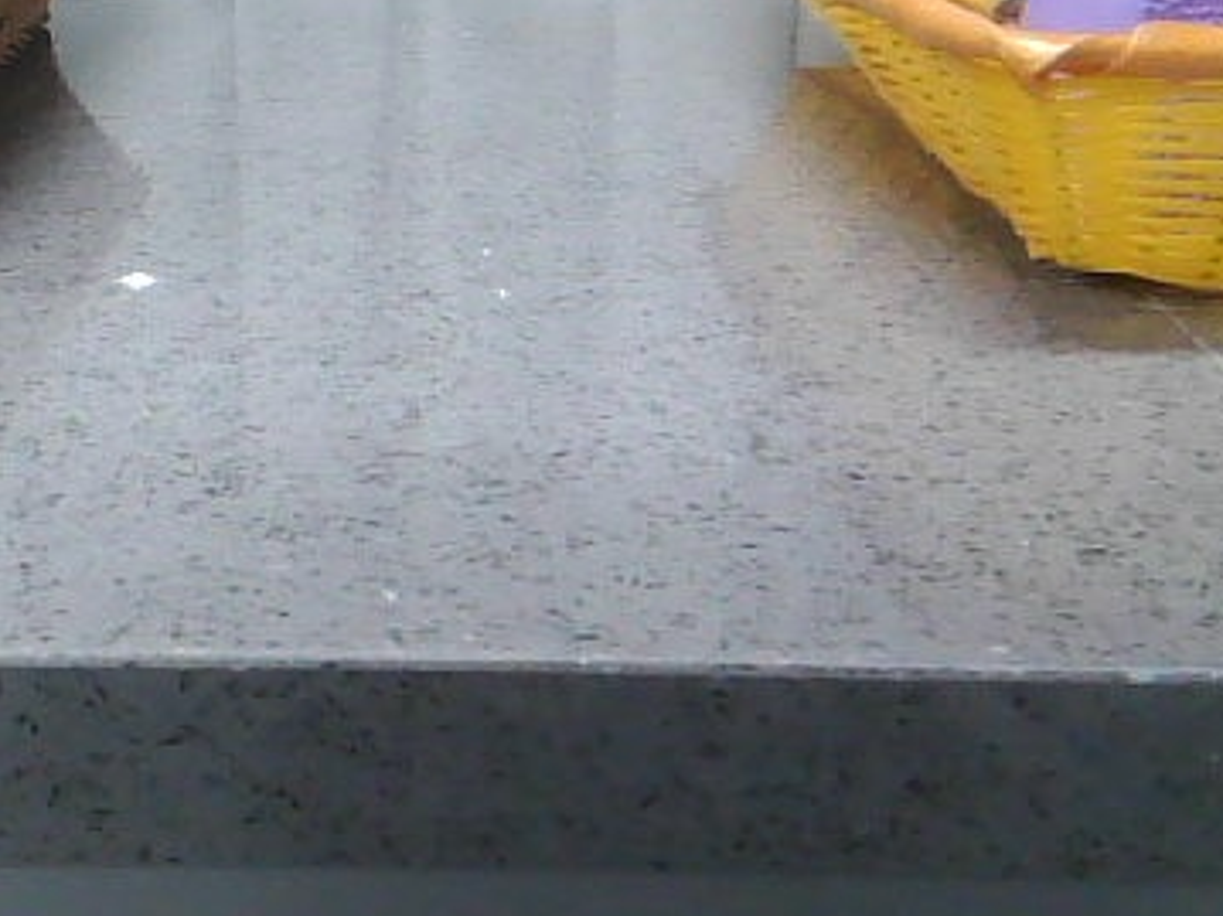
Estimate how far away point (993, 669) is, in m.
0.25
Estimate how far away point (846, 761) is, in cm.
25.5
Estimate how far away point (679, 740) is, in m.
0.25
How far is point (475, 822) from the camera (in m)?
0.26
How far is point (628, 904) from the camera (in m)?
0.29
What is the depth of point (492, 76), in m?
0.86
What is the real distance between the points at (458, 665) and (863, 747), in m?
0.06
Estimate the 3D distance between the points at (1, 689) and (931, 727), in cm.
14.0
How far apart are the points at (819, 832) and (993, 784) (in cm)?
2.7
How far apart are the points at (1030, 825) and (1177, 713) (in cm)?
2.8
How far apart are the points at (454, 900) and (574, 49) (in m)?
0.65
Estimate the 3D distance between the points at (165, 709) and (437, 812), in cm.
4.5
